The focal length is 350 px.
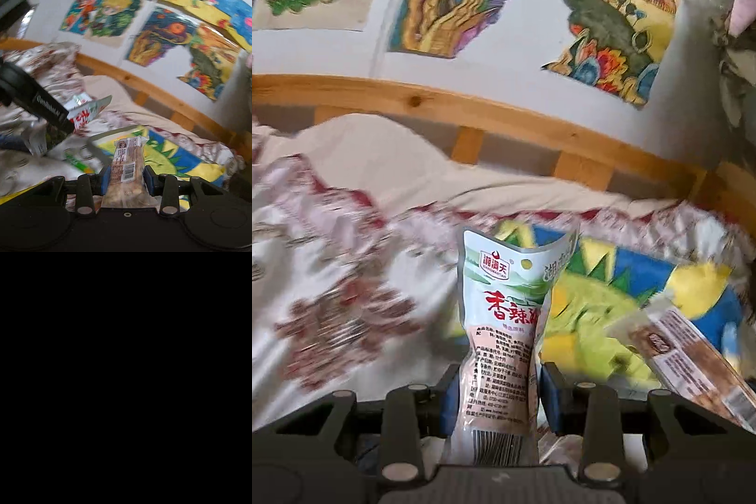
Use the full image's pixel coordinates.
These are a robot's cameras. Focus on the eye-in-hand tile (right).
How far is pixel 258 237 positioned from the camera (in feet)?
0.984

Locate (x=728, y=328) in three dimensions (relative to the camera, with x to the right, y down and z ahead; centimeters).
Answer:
(29.4, 9.3, 37.3)

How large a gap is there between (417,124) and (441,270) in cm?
28.9

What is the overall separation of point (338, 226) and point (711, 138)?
0.803 m

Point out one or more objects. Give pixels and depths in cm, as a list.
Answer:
- curved pine slatted headboard [452, 110]: 55.0 cm

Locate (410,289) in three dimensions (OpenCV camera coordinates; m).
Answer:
(-0.102, 0.039, 0.366)

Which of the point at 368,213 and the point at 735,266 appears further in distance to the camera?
the point at 735,266

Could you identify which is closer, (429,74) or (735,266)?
(735,266)

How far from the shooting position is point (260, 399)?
181 mm

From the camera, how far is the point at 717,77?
2.024ft

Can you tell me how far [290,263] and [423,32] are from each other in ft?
1.525

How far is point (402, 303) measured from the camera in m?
0.344

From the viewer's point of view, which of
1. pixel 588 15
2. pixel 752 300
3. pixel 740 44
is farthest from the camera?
pixel 588 15

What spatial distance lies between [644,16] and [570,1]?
0.529 ft

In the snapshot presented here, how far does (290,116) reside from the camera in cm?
49.1

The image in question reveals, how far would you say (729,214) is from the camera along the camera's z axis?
1.971 ft

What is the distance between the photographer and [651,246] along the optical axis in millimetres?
551

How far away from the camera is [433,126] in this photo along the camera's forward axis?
0.557 metres
